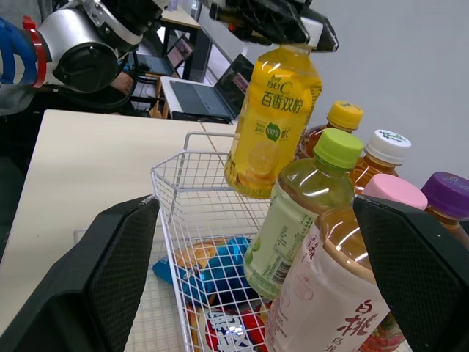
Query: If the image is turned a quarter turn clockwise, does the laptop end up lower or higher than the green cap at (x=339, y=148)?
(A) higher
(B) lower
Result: (A)
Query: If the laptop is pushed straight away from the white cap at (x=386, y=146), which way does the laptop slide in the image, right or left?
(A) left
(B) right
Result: (A)
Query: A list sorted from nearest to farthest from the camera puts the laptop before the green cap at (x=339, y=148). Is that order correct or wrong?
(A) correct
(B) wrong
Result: (B)
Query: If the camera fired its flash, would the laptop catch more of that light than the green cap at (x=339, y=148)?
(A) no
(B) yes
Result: (A)
